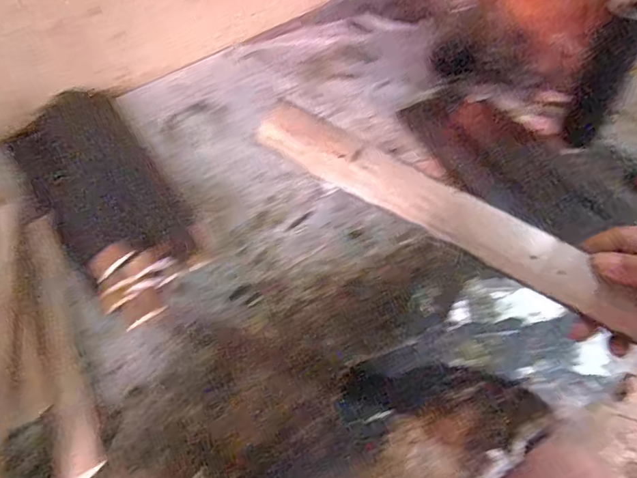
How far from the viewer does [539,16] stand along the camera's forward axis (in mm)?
666

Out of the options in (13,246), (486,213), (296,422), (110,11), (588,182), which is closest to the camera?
(486,213)

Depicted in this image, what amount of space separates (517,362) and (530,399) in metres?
0.036

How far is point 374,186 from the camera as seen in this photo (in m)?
0.373

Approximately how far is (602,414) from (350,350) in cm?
67.3

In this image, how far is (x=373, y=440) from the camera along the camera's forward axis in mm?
449

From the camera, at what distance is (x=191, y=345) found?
51.4 cm

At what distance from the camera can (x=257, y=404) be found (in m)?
0.477

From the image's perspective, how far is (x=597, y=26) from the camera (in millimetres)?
613

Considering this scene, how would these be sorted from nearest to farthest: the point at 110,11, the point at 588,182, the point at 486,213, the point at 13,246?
the point at 486,213 → the point at 13,246 → the point at 588,182 → the point at 110,11

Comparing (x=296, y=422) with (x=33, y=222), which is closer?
(x=296, y=422)

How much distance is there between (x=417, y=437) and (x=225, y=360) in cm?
20.3

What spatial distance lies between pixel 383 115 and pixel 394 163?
1.172ft

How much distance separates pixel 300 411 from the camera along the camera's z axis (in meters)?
0.470

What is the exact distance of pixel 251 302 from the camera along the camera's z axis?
1.782 feet

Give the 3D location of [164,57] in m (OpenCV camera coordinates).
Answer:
(-0.250, -0.294, 0.779)

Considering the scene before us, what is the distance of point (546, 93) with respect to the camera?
2.252ft

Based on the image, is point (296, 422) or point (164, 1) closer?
point (296, 422)

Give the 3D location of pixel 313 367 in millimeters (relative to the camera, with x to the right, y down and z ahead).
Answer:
(-5, 131, 496)

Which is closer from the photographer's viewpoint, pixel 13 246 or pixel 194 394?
pixel 194 394

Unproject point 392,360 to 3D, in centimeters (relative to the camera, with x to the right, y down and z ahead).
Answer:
(7.4, 12.3, 49.7)

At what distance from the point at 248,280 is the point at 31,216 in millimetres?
291

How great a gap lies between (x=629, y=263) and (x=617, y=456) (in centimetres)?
74.6
